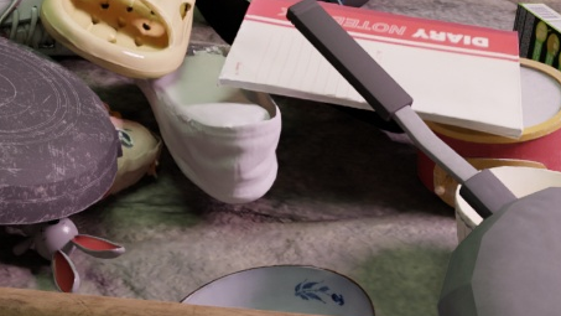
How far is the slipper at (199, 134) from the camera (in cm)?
85.7
